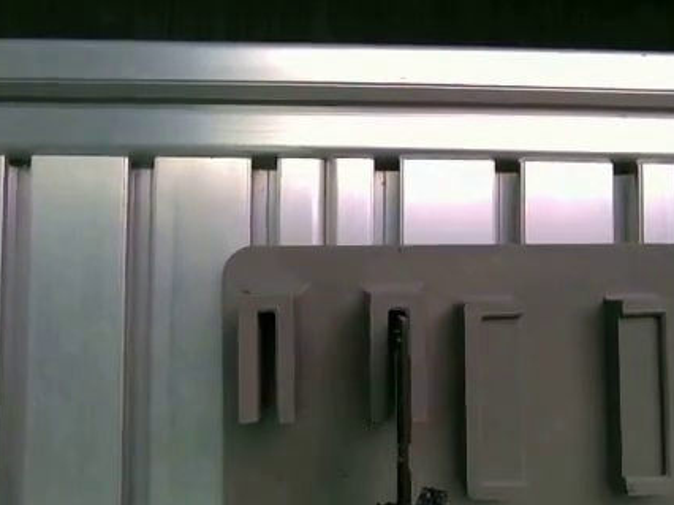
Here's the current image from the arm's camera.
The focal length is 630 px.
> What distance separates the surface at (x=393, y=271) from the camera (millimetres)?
approximately 195 mm
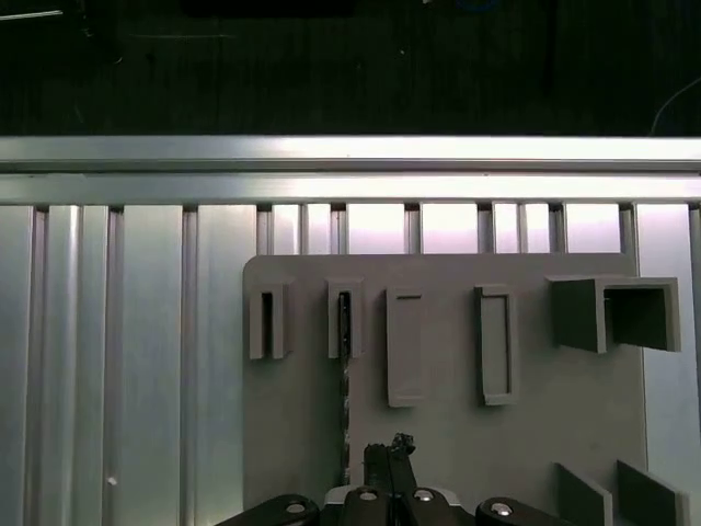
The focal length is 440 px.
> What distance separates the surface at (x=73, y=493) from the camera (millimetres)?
approximately 221 mm
